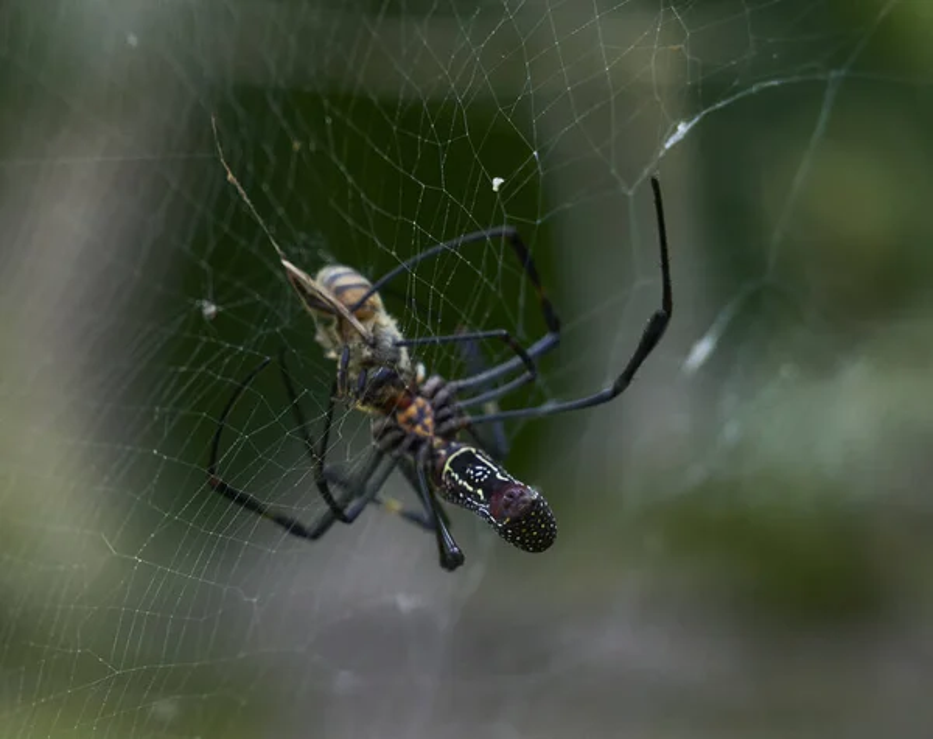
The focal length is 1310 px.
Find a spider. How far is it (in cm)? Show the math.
Pixel: (426, 406)
Endpoints: (212, 458), (655, 346)
Size in pixels = √((655 - 212)² + (458 - 346)²) = 457 px
True size ≈ 5.0 cm
Depth = focal length × true size / size in pixels = 1310 × 5.0 / 457 = 14.3 cm
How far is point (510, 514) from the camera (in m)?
0.14
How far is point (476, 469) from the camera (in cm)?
14.5
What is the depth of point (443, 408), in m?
0.15
